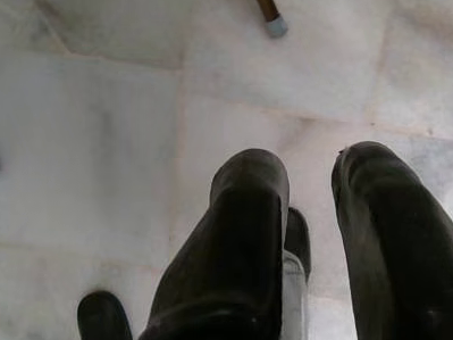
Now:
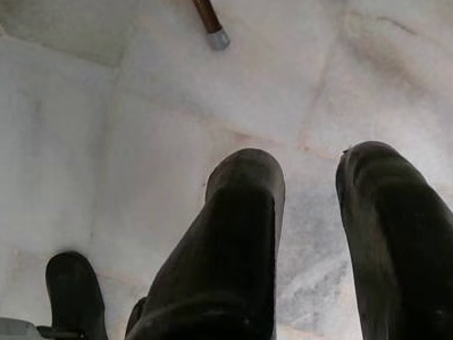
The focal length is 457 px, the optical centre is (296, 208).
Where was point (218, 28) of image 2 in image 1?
[276, 16]
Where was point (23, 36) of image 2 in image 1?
[85, 51]
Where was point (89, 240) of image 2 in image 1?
[168, 244]
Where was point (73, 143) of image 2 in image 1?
[144, 149]
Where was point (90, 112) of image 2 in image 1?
[157, 115]
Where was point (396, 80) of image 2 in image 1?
out of view
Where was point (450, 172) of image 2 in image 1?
out of view
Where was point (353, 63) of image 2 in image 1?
[412, 33]
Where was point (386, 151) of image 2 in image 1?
on the gripper
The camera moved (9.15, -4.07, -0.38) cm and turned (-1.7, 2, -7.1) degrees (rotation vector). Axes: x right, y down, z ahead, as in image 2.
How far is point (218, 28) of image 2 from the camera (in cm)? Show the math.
Match in image 1: (276, 16)
Lens distortion: small
Without the rotation = (276, 16) rotated by (1.7, -2, 7.1) degrees = (285, -2)
Disparity in x = 285 - 218 = 67 px
Pixels from centre = 285 - 296 = -11 px
Depth = (focal length * move right - pixels from centre * move ahead) / disparity = (457 * 9.15 - (-11) * (-0.38)) / 67 = (4181.55 - 4.18) / 67 = 4177.37 / 67 = 62.3 cm
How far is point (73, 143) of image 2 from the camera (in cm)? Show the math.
Match in image 1: (144, 149)
Lens distortion: small
Without the rotation = (144, 149) rotated by (1.7, -2, 7.1) degrees = (135, 115)
Disparity in x = 135 - 73 = 62 px
Pixels from centre = 135 - 296 = -161 px
Depth = (focal length * move right - pixels from centre * move ahead) / disparity = (457 * 9.15 - (-161) * (-0.38)) / 62 = (4181.55 - 61.18) / 62 = 4120.37 / 62 = 66.5 cm
